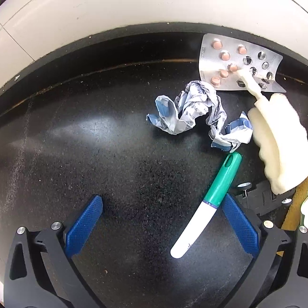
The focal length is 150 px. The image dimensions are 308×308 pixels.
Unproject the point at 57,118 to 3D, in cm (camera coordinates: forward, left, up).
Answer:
(14.0, 11.5, 4.2)

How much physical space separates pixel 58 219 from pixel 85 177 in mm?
66

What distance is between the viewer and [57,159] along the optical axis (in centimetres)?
13.4

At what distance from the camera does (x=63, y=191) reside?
0.128 metres

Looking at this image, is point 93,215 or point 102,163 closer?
point 93,215

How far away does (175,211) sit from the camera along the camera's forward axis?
11.8 cm

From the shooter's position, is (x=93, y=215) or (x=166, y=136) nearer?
(x=93, y=215)

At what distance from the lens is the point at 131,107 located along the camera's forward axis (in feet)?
0.440

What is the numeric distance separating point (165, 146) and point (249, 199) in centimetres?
9.2

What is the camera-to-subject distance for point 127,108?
0.134 m

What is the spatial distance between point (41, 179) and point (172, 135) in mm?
158

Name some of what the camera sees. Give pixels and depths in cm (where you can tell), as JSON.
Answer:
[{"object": "yellow-green sponge", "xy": [300, 196]}, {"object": "crumpled blue-white paper", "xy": [193, 111], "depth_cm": 10.2}, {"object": "green-and-white marker", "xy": [207, 203]}, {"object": "foil pill blister", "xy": [236, 63]}, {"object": "black toy car chassis", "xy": [262, 196], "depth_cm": 10.3}]

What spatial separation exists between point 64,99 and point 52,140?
0.053m

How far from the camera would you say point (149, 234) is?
116 millimetres

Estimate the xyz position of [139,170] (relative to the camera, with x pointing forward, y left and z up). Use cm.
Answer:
(12.5, 1.2, -1.4)

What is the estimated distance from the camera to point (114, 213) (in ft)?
0.398

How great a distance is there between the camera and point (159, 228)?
0.117 meters
